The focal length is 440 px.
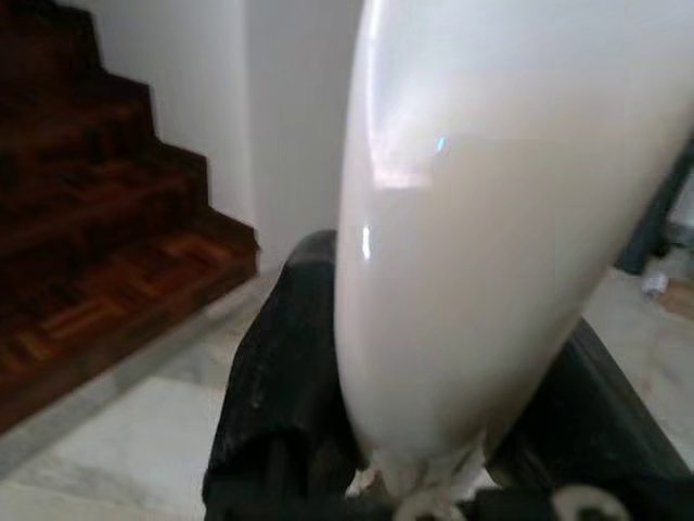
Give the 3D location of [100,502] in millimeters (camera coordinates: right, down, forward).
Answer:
(-453, 451, 802)

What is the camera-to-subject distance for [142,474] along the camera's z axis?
0.834 meters

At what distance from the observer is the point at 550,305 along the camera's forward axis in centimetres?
6.5

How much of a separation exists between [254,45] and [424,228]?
1015 millimetres

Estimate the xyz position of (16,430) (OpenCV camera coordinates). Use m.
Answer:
(-0.614, 0.324, 0.814)

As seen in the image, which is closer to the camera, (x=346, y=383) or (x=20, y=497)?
(x=346, y=383)

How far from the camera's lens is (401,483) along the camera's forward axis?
6.5 centimetres

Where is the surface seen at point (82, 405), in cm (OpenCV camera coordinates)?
(-53.9, 30.4, 88.9)

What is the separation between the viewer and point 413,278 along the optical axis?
2.56 inches

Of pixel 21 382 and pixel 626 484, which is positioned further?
pixel 21 382

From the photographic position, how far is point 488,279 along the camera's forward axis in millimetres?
62

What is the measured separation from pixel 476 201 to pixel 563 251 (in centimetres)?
1.4

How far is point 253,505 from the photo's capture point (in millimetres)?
65

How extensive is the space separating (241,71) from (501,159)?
1.010 m

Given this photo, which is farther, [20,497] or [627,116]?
[20,497]

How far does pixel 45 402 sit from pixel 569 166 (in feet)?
3.369

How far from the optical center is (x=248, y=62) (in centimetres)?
95.1

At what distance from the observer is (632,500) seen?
6.5cm

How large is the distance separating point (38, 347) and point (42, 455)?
210 millimetres

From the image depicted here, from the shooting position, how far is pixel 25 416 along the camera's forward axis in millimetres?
816

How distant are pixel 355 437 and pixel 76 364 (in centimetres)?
96.6
